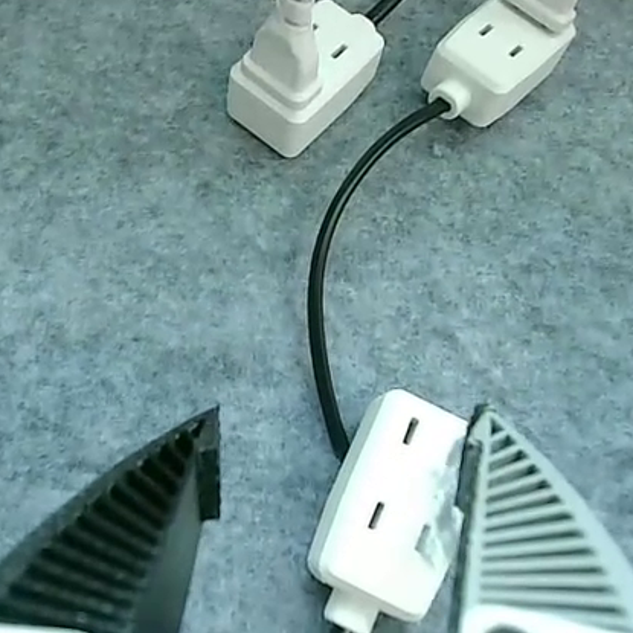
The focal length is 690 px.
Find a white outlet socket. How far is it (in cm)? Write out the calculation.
Position in the image: (386, 505)
Edges: (347, 632), (440, 407)
Span in the image = √((440 - 347)² + (632 - 407)²) = 243 px
True span ≈ 5.8 cm
Depth = focal length × true span / span in the image = 690 × 5.8 / 243 = 16.5 cm
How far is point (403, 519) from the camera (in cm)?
16.1
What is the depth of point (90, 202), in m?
0.21
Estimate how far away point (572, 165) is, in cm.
23.2
